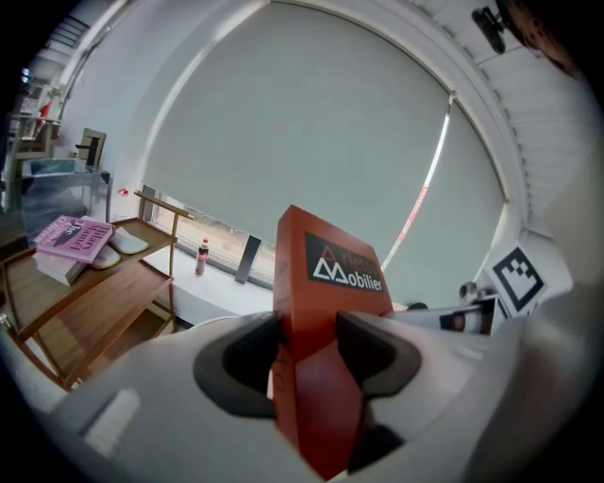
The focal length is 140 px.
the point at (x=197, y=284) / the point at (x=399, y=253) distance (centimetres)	129.2
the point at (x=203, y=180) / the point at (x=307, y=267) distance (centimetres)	84.1
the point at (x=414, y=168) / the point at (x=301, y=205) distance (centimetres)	76.9
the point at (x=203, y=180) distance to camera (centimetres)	63.3
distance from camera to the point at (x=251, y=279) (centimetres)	93.0
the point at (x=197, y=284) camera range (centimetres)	67.4
